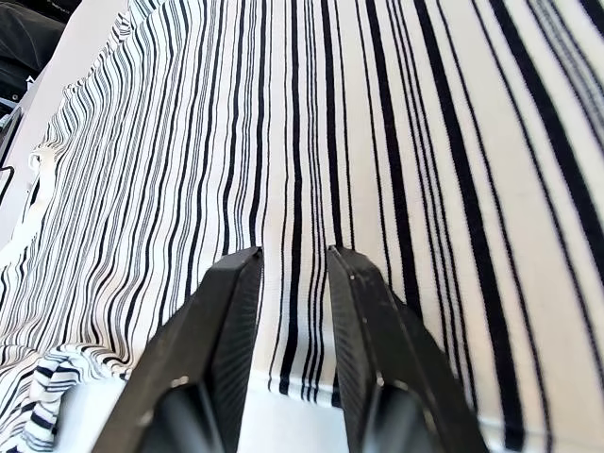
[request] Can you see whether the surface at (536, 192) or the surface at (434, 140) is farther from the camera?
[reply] surface at (434, 140)
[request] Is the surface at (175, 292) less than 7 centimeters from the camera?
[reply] no
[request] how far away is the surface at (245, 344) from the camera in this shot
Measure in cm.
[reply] 7.3
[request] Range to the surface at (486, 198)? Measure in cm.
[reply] 8.6
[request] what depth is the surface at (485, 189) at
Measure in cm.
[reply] 8.7
